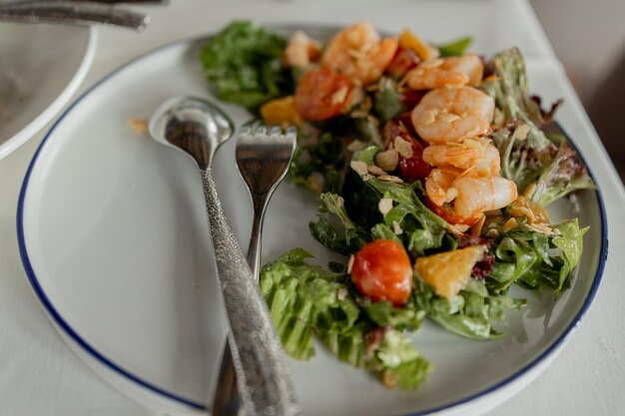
[request] Say the depth of the orange segment at pixel (x=448, y=269).
A: 15.7 inches
B: 10.4 inches
[reply] A
[request] Say the depth of the cherry tomato half at pixel (x=383, y=271).
A: 160.2 inches
B: 33.9 inches
C: 73.7 inches
D: 15.6 inches
[reply] D
[request] Say the depth of the spoon bowl.
A: 40.5 inches
B: 81.9 inches
C: 20.0 inches
[reply] C
[request] Say the depth of the curly lettuce at pixel (x=340, y=320).
A: 22.2 inches
B: 15.8 inches
C: 8.1 inches
D: 11.3 inches
[reply] B
[request] Say the depth of the shrimp at pixel (x=452, y=115).
A: 8.2 inches
B: 17.7 inches
[reply] B
[request] Say the depth of point (x=457, y=350).
A: 33.1 inches
B: 3.7 inches
C: 7.7 inches
D: 16.0 inches
[reply] D
